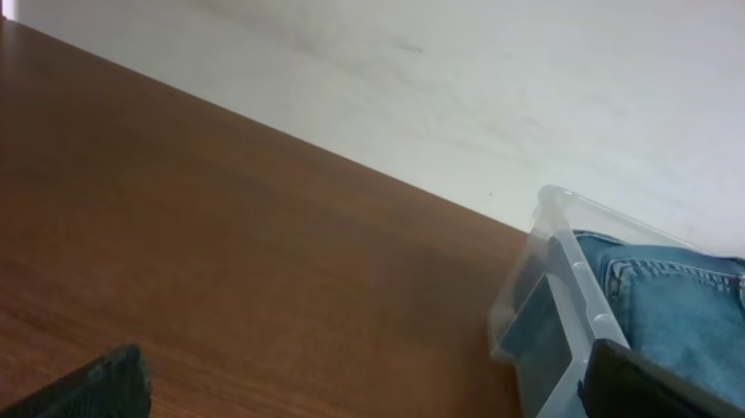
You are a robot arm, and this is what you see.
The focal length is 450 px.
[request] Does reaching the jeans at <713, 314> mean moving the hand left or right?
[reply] Easy: right.
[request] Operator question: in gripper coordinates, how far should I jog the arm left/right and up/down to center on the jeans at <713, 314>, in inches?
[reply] Move the gripper 9.3 inches right and 5.2 inches down.
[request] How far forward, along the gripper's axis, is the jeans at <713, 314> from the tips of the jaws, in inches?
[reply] Around 6.9 inches to go.
